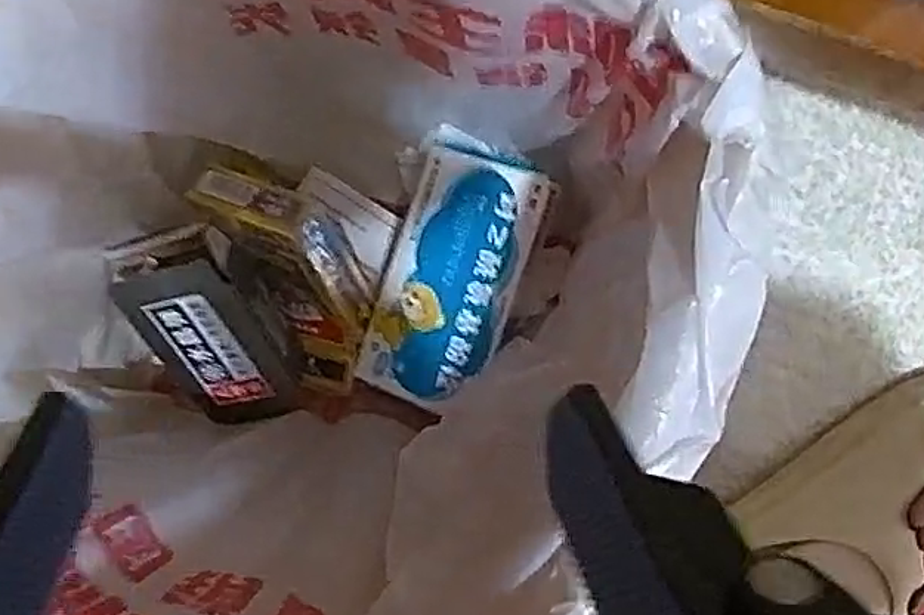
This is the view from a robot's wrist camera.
**Bucketing x into two bins where bin 0 is the left half, which does the part of the dark box at (203, 343) fall in, column 1 or column 0?
Options: column 0 | column 1**
column 0

**Would the dark box at (203, 343) have to move rightward in the picture to reach its centre?
Options: yes | no**
yes

